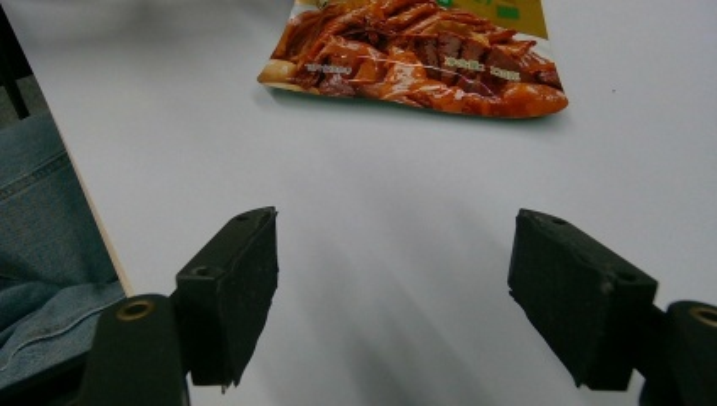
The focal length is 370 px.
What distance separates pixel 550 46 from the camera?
0.721ft

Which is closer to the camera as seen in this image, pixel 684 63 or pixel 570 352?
pixel 570 352

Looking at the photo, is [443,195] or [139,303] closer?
[139,303]

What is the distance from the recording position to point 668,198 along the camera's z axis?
165 mm

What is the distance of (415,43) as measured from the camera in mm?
211

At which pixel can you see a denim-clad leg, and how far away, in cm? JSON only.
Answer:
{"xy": [41, 220], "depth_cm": 31.6}

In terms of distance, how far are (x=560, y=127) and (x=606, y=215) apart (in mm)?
53

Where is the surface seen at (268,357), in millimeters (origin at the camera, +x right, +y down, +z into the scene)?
(-33, 58, 136)

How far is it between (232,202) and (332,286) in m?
0.065

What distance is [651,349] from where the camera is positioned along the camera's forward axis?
0.065 metres

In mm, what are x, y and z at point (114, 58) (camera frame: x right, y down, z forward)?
(-159, -94, 239)

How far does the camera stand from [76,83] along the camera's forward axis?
22.7cm

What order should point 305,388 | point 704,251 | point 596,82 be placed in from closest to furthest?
point 305,388 → point 704,251 → point 596,82

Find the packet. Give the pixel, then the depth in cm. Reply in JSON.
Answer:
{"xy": [423, 58], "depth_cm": 20.5}

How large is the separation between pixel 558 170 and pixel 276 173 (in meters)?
0.137

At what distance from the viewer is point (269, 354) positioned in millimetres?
137

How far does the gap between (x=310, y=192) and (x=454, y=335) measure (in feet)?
0.291

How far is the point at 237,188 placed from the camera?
0.583ft

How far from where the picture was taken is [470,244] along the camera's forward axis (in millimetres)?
157
